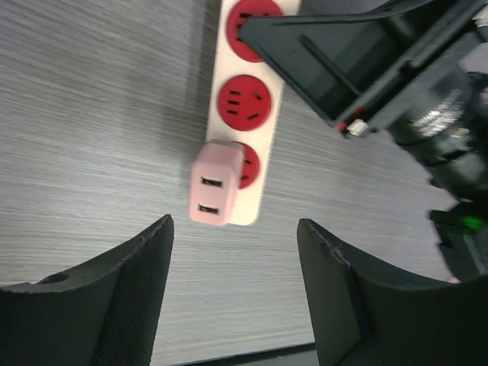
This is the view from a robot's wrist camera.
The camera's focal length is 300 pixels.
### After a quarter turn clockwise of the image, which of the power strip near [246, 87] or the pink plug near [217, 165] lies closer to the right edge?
the power strip

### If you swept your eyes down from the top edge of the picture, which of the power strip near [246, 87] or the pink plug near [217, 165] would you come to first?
the power strip

